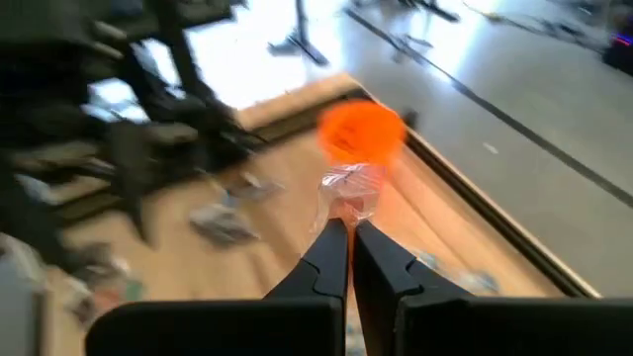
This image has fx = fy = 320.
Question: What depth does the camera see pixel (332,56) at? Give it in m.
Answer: Approximately 2.642 m.

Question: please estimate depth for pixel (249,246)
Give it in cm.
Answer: 57.4 cm, roughly.

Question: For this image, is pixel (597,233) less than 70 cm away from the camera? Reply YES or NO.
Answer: NO.

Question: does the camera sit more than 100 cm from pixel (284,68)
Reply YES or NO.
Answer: YES.

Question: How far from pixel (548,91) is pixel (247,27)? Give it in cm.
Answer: Looks like 257.0 cm.

